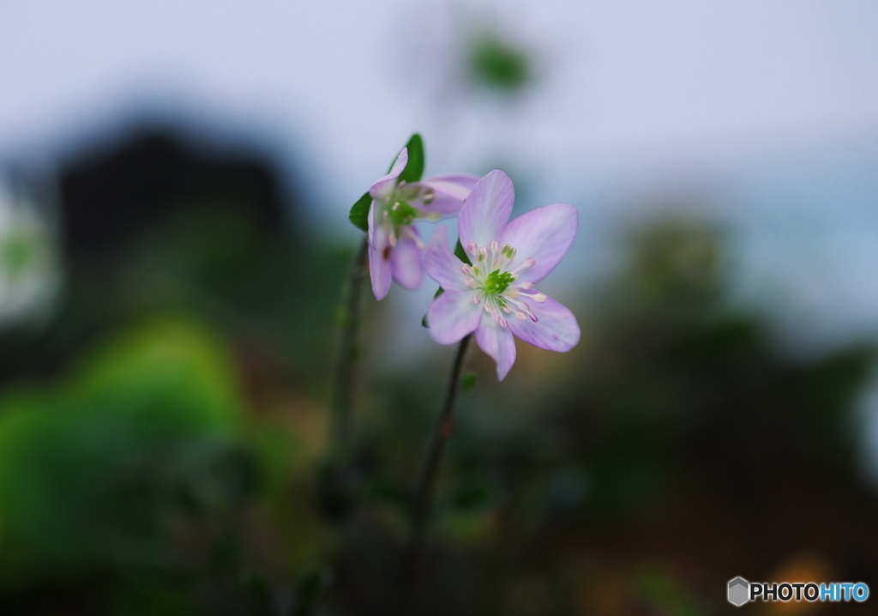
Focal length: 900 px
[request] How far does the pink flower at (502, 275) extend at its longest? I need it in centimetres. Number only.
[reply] 2.4
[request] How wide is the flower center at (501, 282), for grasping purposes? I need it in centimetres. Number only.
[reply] 1.2
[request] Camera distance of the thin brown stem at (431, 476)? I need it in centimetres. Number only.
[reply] 11.8
